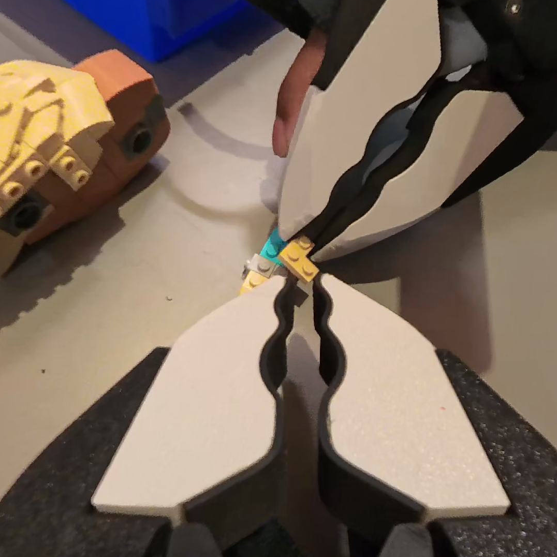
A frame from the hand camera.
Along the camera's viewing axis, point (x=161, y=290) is 0.167 m out.
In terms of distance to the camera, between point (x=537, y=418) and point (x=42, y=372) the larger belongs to point (x=537, y=418).
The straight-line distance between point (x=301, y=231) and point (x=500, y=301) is 0.112 m.
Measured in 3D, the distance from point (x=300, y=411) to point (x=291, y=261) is 0.058 m.
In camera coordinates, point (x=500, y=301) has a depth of 0.203 m.
